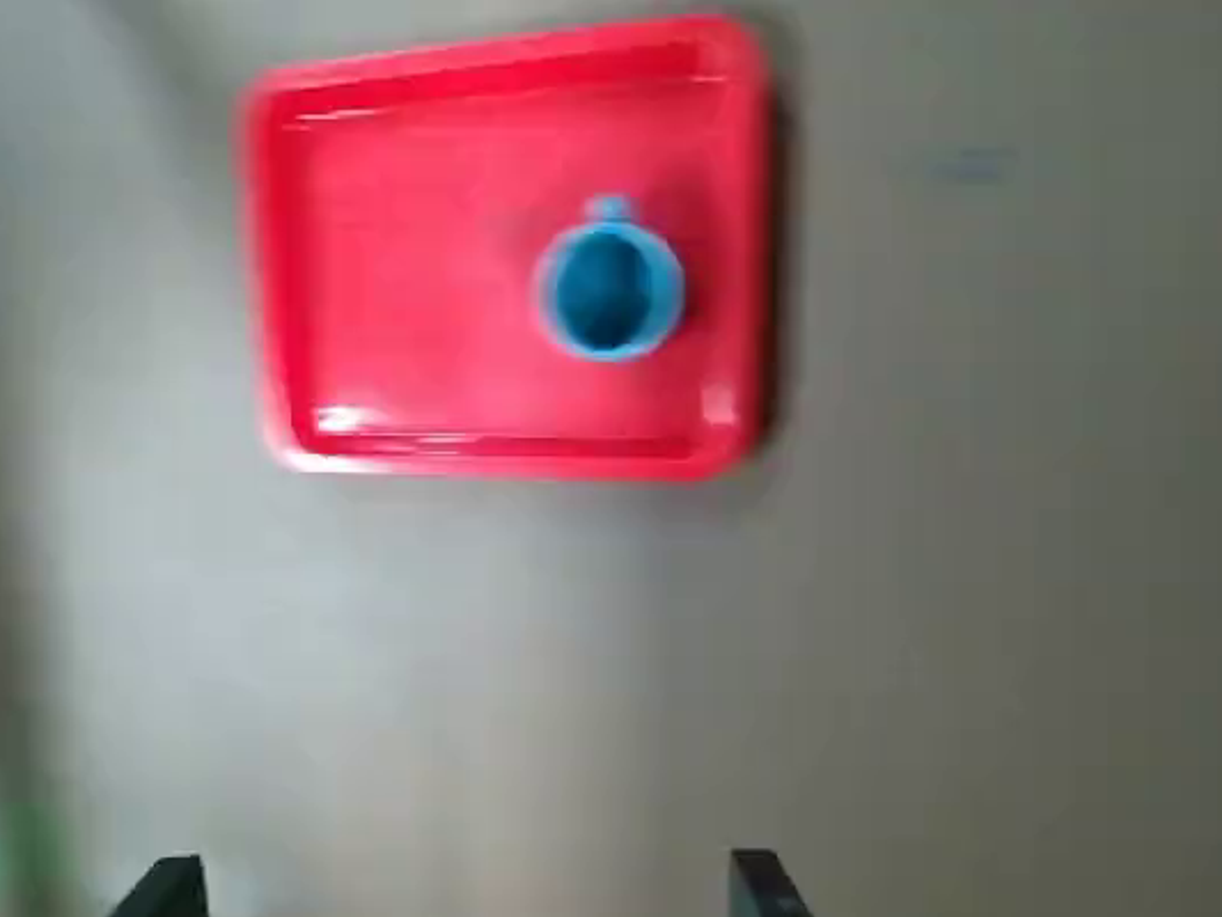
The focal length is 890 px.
Operator: Which of the blue cup or the red tray at <416, 179> would be the wrong answer to 'which is smaller in real life?'
Robot: the red tray
Operator: Which one could be packed into the other's tight-fitting case, the red tray at <416, 179> or the blue cup?
Robot: the blue cup
Operator: In a vertically flipped version of this photo, is the red tray at <416, 179> on the right or left?
Robot: left
